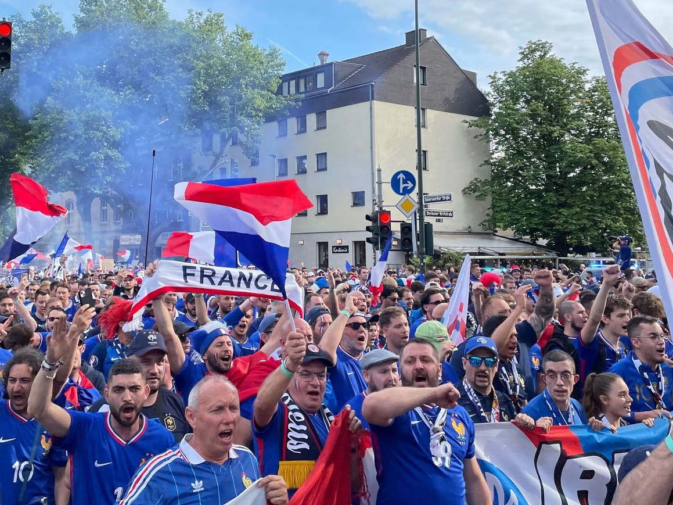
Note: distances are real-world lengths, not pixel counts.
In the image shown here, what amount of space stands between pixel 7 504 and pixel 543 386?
4.13m

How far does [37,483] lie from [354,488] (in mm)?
1982

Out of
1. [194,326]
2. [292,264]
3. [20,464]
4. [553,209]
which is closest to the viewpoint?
[20,464]

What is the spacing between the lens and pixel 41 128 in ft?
124

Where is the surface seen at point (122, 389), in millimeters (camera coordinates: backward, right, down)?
(-4320, -1235, 790)

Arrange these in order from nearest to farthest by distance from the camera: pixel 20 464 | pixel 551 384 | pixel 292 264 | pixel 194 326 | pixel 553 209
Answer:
pixel 20 464 < pixel 551 384 < pixel 194 326 < pixel 553 209 < pixel 292 264

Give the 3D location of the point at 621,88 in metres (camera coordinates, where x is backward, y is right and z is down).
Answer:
(-3.45, 1.24, -0.72)

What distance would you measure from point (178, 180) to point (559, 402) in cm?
4448

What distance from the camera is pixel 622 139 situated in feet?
11.2

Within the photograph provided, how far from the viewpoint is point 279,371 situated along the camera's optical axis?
13.6ft

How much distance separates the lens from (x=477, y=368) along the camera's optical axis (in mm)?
5688

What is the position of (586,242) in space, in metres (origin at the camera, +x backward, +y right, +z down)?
(-43.10, 13.68, -0.54)

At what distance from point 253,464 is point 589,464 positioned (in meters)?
2.46

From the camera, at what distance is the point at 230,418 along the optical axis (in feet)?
11.7

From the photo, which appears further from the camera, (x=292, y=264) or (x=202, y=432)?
(x=292, y=264)

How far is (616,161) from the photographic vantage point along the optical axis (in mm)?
42473

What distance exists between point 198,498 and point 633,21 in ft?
9.47

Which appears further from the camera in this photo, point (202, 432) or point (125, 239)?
point (125, 239)

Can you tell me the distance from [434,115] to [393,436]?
45665 millimetres

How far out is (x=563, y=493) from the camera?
501 cm

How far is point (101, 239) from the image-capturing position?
63.5 m

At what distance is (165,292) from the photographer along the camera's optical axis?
5.73m

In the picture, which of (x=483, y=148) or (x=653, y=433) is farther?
(x=483, y=148)
